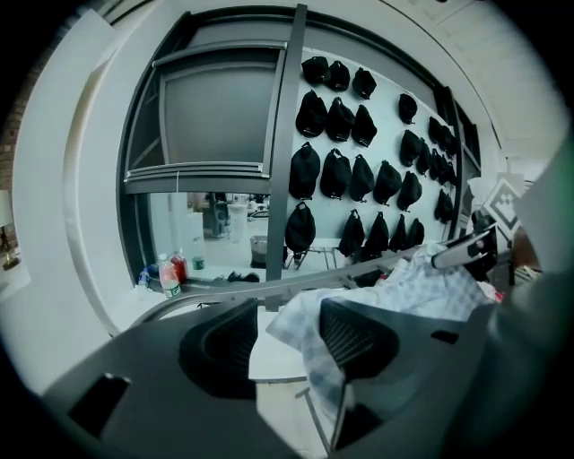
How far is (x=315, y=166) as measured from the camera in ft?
1.79

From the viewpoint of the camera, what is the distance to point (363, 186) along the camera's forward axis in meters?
0.59

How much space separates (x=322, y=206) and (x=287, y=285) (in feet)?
1.79

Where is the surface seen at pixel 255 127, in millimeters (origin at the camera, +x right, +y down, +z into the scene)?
(-183, -584, 646)

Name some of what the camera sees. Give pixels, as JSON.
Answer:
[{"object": "cloth", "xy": [413, 288]}]

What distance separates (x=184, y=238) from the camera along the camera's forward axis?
0.78 metres

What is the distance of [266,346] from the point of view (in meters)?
0.55

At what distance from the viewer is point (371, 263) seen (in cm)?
28.4

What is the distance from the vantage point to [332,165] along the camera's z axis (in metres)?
0.58

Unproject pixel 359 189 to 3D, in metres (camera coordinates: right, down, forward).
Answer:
(0.356, -0.206, 0.615)

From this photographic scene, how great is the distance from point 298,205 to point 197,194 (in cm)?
60.3

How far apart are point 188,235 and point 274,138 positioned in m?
0.78

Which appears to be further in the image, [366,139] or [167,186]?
[366,139]

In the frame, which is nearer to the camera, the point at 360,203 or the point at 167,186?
the point at 167,186

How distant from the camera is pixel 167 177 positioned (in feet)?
1.59

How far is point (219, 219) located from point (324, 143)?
2.410 feet

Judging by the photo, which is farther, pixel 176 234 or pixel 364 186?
pixel 176 234

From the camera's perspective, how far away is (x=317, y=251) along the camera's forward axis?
2.519ft
